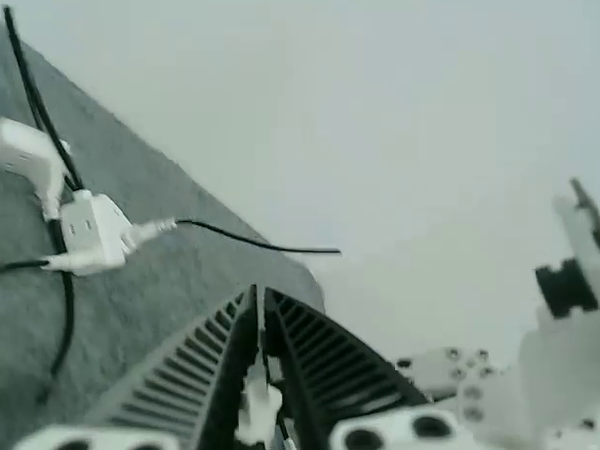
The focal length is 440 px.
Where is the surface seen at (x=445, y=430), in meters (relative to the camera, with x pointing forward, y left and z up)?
(0.078, -0.025, -0.036)

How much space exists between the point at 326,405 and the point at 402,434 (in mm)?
17

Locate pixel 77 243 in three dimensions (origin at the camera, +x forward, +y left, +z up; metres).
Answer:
(0.224, 0.113, -0.010)

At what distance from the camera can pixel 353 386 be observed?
9.2 cm

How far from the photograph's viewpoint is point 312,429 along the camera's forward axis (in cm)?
8.2

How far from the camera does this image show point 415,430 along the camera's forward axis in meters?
0.08

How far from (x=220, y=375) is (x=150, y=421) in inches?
0.70

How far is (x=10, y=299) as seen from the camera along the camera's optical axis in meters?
0.20

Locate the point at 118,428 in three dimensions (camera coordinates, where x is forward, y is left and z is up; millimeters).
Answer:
(79, 32, -36)

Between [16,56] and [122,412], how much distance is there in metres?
0.23

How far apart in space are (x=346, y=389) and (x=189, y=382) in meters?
0.03

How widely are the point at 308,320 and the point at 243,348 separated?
0.02m

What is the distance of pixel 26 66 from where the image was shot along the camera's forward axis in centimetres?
23.9

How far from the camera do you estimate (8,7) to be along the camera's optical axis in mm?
232

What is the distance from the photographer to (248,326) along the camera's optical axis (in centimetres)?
12.5

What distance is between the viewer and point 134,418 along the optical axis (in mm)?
83

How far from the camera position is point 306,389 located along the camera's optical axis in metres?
0.09
